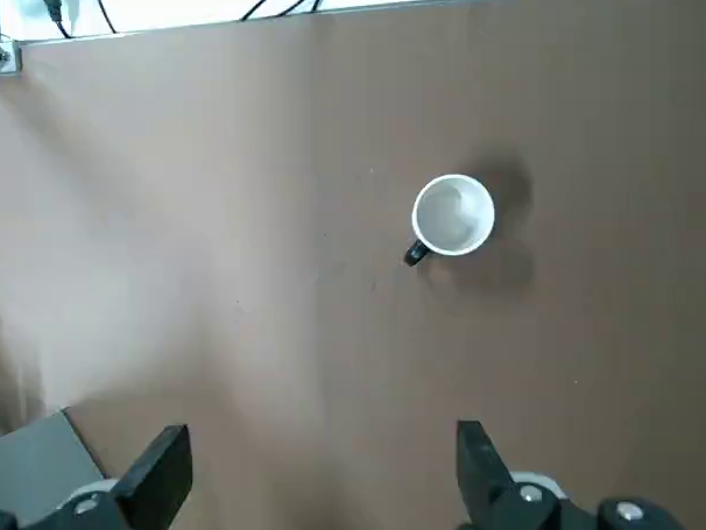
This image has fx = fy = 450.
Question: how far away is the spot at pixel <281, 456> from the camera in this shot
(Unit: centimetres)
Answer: 64.0 centimetres

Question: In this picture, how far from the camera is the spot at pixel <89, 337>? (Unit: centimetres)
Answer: 65.1 centimetres

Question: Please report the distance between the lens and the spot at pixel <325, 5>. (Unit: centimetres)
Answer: 61.1 centimetres

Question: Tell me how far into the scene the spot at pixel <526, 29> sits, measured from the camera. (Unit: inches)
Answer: 23.4 inches

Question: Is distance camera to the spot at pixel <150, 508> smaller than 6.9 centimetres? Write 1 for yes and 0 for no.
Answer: 0

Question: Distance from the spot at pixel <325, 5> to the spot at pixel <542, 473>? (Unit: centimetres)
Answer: 70.8 centimetres

